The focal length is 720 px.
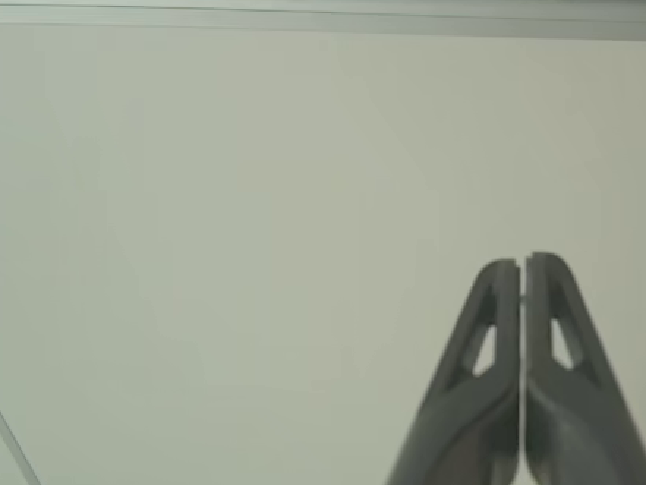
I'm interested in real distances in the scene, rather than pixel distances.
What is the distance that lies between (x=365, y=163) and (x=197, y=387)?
1.306 ft

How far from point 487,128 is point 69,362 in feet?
1.950

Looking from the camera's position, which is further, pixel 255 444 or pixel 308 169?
pixel 255 444

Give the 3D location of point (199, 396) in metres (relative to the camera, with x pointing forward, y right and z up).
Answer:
(0.985, -0.142, -0.186)

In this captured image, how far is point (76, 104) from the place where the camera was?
0.753m

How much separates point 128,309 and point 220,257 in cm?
14.1

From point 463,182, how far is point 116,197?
354mm

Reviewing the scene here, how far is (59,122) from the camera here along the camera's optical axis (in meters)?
0.770

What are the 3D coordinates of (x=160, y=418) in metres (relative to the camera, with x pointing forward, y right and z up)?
(1.024, -0.194, -0.217)

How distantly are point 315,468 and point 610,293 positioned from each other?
47.8cm

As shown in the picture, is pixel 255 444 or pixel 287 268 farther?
pixel 255 444

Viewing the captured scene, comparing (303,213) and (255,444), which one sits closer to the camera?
(303,213)

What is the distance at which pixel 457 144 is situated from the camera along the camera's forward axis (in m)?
0.699

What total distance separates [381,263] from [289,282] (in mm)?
106

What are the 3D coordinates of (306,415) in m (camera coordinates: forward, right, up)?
(0.975, -0.014, -0.215)

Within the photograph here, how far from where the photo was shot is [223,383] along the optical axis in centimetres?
96.0

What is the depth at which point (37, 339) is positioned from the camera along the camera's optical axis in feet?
3.184

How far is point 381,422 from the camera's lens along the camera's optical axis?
96.3 cm

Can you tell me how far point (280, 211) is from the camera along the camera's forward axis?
784mm

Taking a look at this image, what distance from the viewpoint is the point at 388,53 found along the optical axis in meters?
0.657

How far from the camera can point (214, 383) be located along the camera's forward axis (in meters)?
0.963
